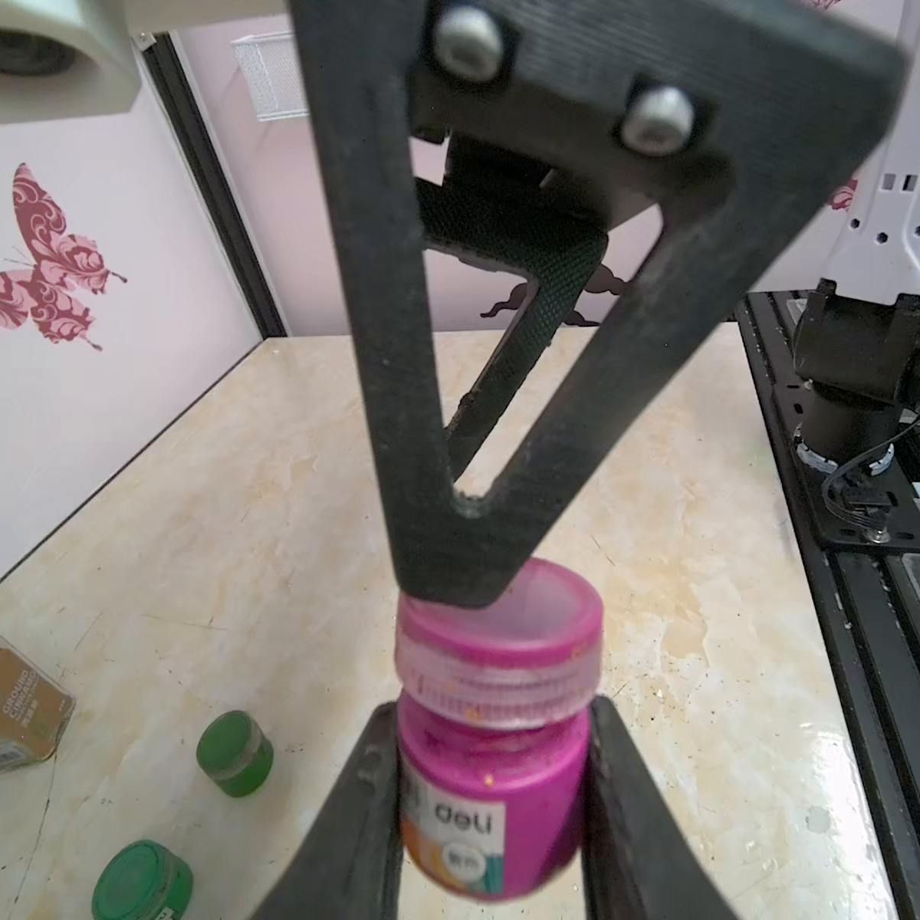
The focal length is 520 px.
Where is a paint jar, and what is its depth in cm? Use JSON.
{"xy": [501, 668], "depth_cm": 7.0}
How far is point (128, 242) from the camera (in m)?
0.659
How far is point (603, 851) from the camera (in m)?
0.077
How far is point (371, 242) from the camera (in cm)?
6.3
